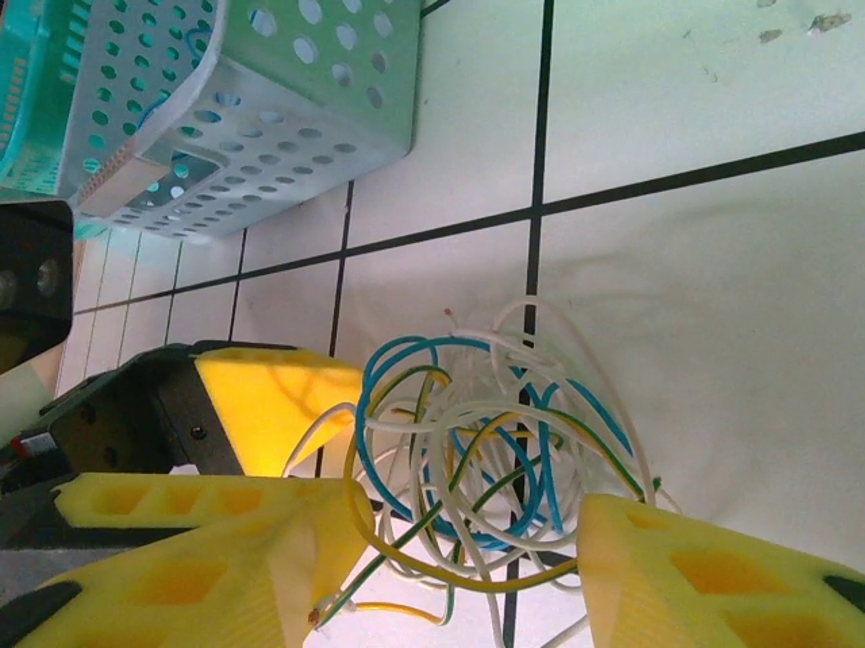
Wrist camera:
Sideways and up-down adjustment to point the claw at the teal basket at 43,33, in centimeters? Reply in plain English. The move is 21.4 cm left and 8.8 cm up.
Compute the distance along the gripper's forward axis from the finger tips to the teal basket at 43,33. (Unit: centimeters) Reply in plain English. Something like 26.0 cm.
